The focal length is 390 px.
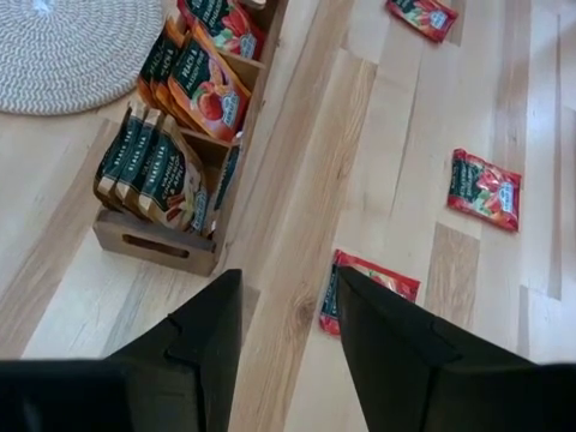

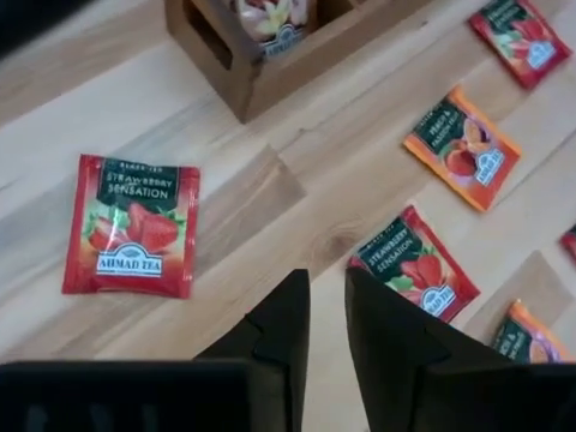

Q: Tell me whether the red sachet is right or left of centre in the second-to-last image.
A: right
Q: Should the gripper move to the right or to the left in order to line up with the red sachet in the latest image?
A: left
